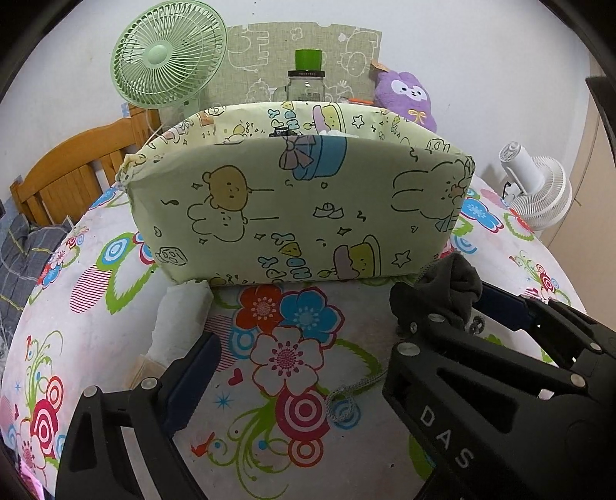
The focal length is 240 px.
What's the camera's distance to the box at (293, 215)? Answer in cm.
12 cm

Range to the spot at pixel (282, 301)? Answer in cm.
16 cm

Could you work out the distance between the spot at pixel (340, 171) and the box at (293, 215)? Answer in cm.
3 cm

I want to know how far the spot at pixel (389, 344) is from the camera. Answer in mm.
135 mm

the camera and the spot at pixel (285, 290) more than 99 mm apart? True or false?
True

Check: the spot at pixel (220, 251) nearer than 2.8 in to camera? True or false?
False

